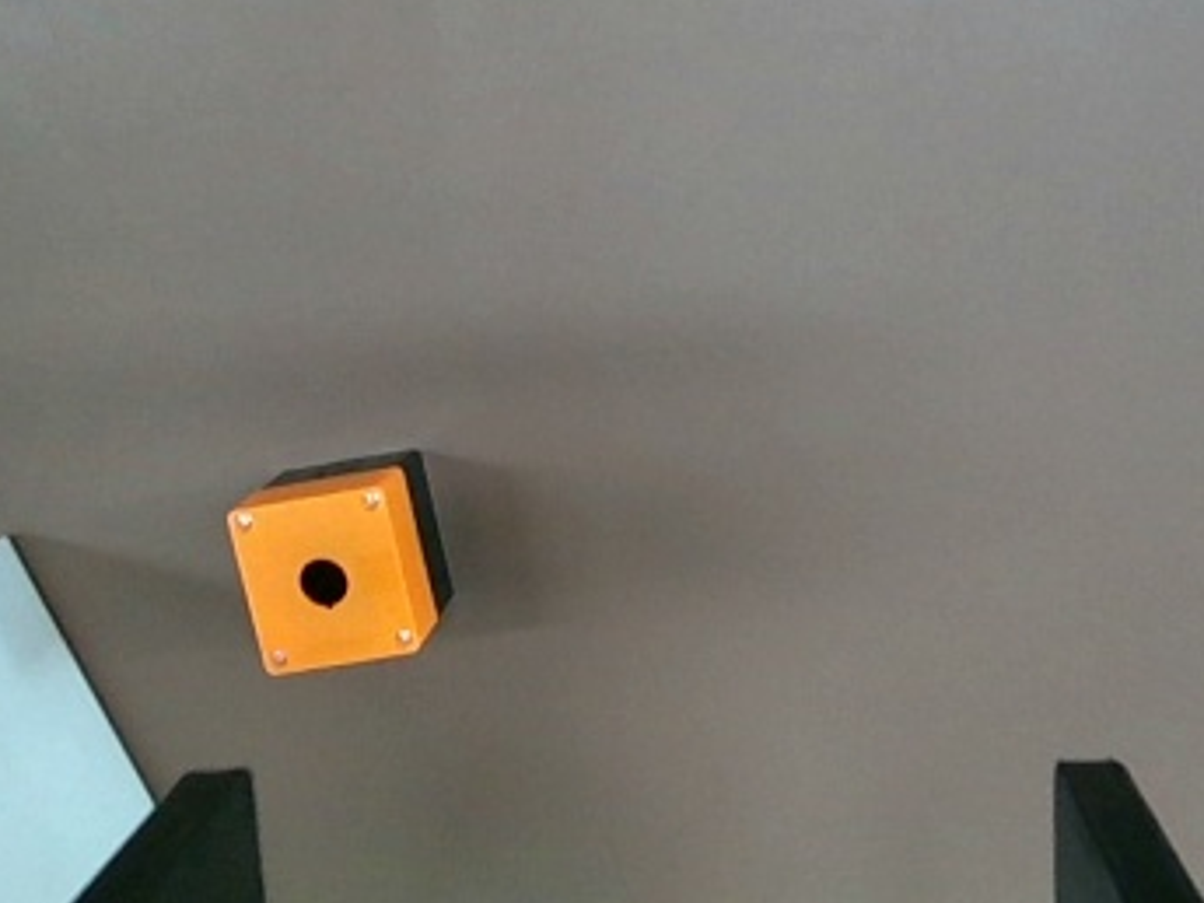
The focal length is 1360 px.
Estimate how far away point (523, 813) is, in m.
0.678
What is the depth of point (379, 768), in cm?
67.7
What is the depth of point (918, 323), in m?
0.629
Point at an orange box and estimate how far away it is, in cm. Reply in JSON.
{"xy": [337, 547], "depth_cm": 59.4}
